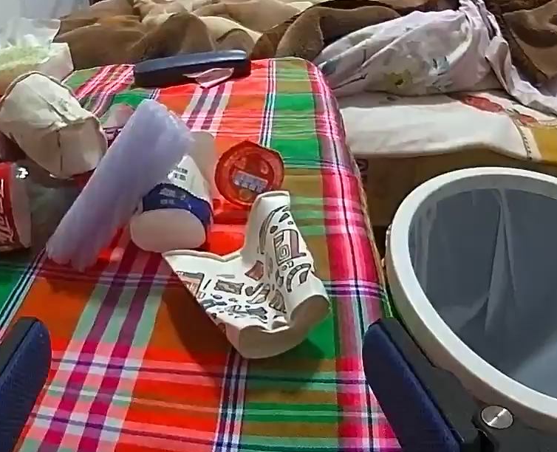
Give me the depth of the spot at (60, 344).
211 mm

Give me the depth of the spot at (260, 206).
247 mm

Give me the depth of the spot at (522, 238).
361 mm

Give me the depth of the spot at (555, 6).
878 mm

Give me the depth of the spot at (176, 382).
200 mm

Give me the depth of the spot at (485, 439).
74 mm

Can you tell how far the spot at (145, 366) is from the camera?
206 mm

